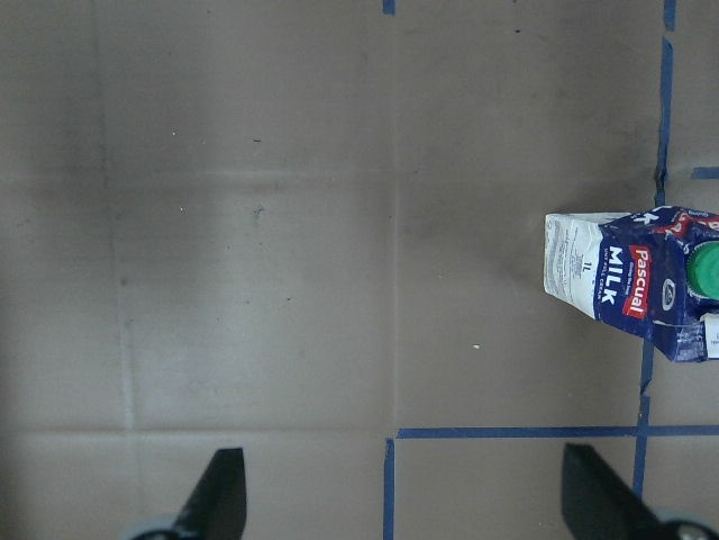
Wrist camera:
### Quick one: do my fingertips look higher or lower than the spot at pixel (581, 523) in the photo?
Higher

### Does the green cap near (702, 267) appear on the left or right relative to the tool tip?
Right

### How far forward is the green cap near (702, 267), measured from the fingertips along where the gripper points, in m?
0.122 m

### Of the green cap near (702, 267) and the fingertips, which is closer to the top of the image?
The green cap near (702, 267)

